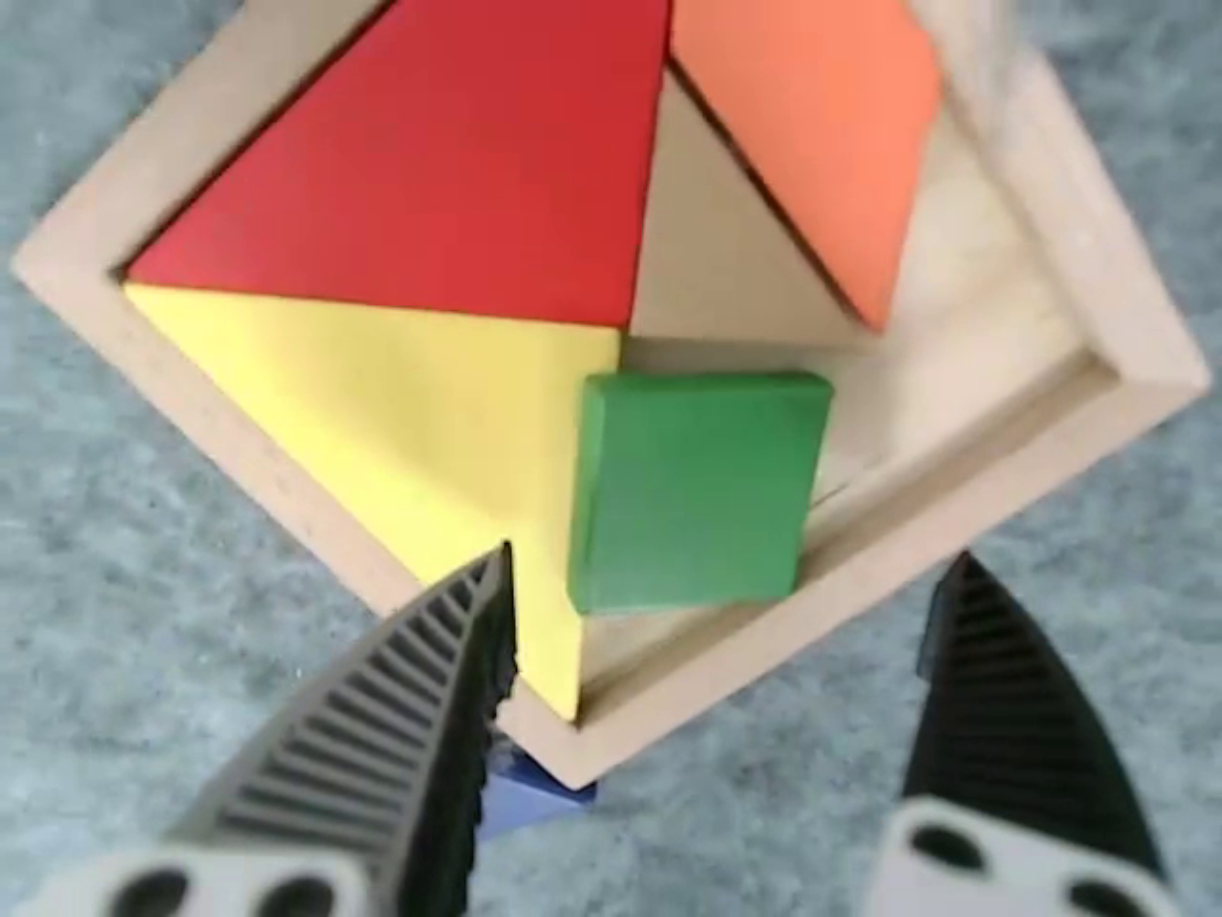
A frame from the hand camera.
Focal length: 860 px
Query: Pushing a blind up over this picture from the bottom, which disappears first: the red triangle seen at (461, 155) or the green square?
Result: the green square
Query: Suppose someone exchanges the positions of the green square and the red triangle seen at (461, 155); where would the green square sit relative to the red triangle seen at (461, 155) in the photo, left or right?
Result: left
Query: Suppose the green square stays put and the yellow triangle seen at (384, 411) gets nudged away from it. Seen from the camera, does the yellow triangle seen at (384, 411) slide left or right?
Result: left
